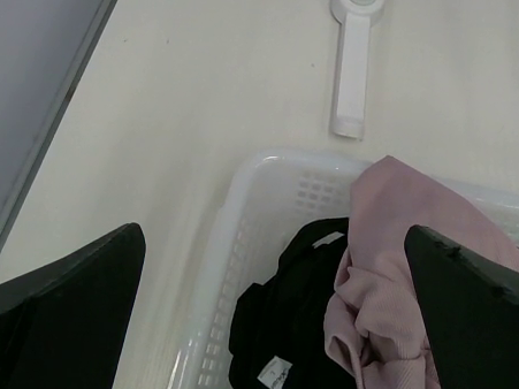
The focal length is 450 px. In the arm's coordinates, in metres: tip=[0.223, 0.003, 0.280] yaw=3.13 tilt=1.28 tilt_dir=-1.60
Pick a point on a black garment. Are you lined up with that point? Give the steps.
Black garment: pixel (279, 313)
Spot straight below the gripper: (268, 312)
Gap right in the image ≈ 0.008 m
Gap up in the image ≈ -0.001 m
Image right, in the arm's axes = (cos(yaw), sin(yaw)) = (cos(3.13), sin(3.13)) = (-1.000, 0.012)
Image up, in the arm's axes = (-sin(yaw), cos(yaw)) = (-0.012, -1.000)
Move = gap right · image right + gap up · image up = 0.008 · (-1.000, 0.012) + (-0.001) · (-0.012, -1.000) = (-0.008, 0.001) m
Target = tip + move = (0.223, 0.003) + (-0.008, 0.001) = (0.215, 0.004) m
Distance to move = √((-0.008)² + 0.001²) = 0.008 m
Lined up (within 0.02 m)? 0.008 < 0.02, so yes
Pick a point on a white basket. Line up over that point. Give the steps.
White basket: pixel (284, 189)
Spot straight below the gripper: (268, 312)
Gap right in the image ≈ 0.012 m
Gap up in the image ≈ 0.101 m
Image right, in the arm's axes = (cos(yaw), sin(yaw)) = (cos(3.13), sin(3.13)) = (-1.000, 0.012)
Image up, in the arm's axes = (-sin(yaw), cos(yaw)) = (-0.012, -1.000)
Move = gap right · image right + gap up · image up = 0.012 · (-1.000, 0.012) + 0.101 · (-0.012, -1.000) = (-0.013, -0.101) m
Target = tip + move = (0.223, 0.003) + (-0.013, -0.101) = (0.210, -0.098) m
Distance to move = √((-0.013)² + (-0.101)²) = 0.102 m
Lined up already (within 0.02 m)? 0.102 ≥ 0.02, so no
